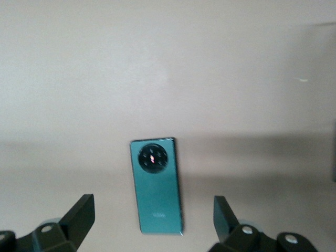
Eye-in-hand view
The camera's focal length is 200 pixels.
Input: what depth is the green phone at (156, 192) at
[cm] Format: JSON
Output: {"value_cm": 32.0}
Input: Are the gripper and the green phone at (156, 192) aligned to within 3 centimeters? Format: JSON
Output: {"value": false}
